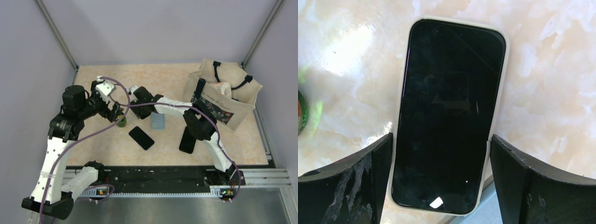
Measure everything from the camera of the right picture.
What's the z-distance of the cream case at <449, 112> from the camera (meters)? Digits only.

0.138

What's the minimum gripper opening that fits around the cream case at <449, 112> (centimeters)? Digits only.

7.4

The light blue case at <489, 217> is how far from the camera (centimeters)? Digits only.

16.9

